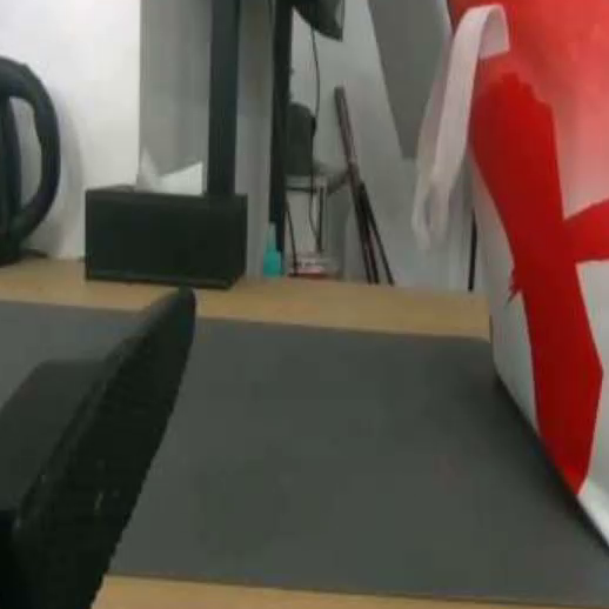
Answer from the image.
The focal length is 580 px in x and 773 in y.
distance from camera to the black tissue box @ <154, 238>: 79.1 cm.
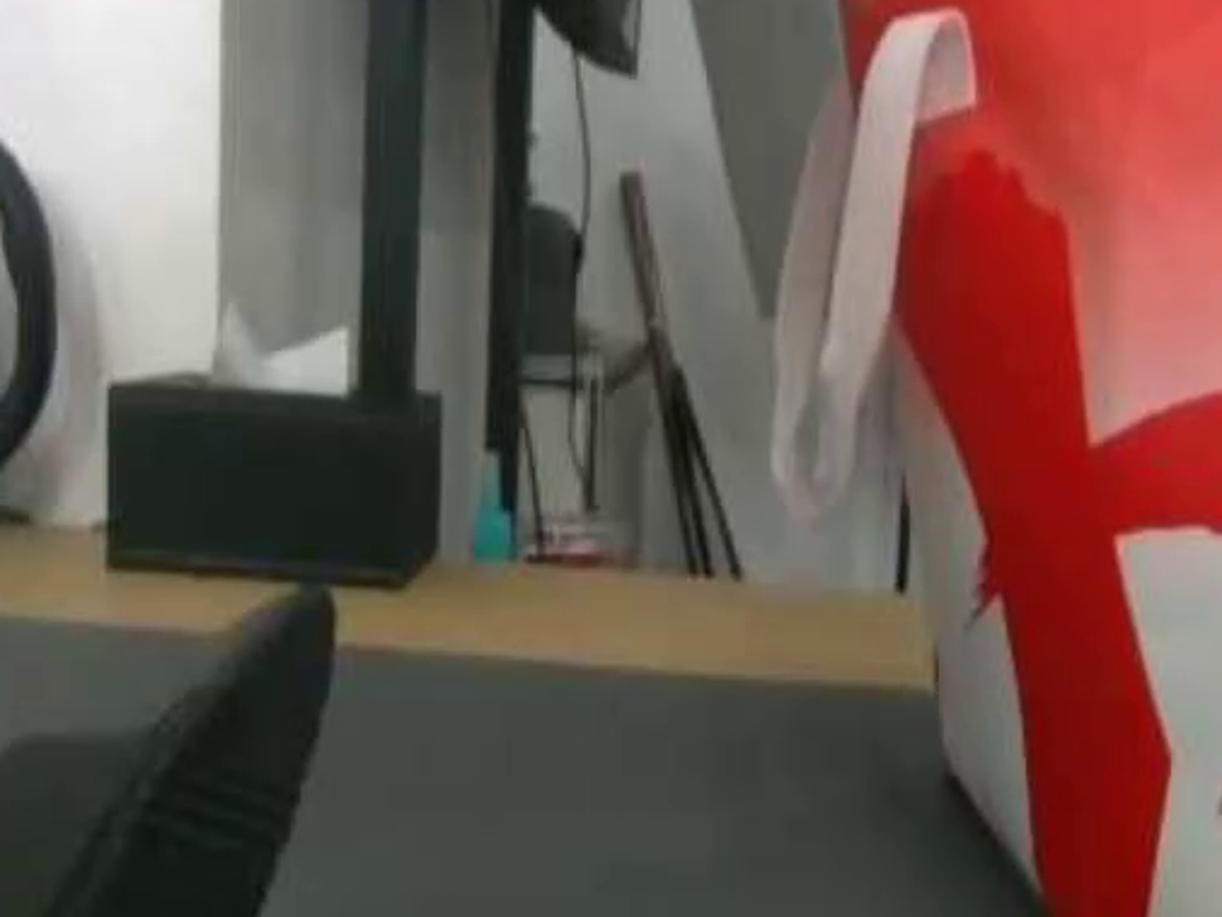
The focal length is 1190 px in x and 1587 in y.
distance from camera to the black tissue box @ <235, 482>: 79.1 cm.
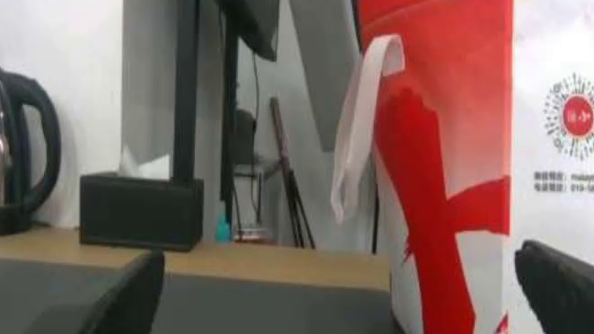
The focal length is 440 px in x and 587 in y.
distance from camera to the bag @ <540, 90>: 29.9 cm.
